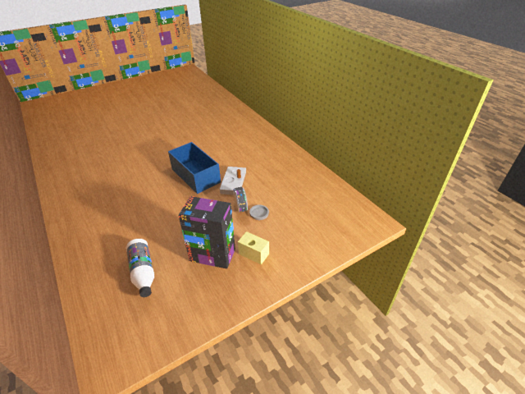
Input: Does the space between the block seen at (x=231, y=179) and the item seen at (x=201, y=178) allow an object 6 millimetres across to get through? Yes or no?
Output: yes
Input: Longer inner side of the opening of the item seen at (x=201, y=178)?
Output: 188 millimetres
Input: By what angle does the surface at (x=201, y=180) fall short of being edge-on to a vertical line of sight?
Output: 0 deg
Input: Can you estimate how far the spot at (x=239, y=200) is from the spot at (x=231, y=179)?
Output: 190 millimetres
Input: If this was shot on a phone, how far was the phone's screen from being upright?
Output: 42 deg
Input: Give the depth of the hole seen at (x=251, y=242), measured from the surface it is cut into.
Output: 16 millimetres
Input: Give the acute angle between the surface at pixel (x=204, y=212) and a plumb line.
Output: 90 deg
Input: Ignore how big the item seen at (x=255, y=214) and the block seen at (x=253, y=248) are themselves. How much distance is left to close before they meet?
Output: 108 millimetres
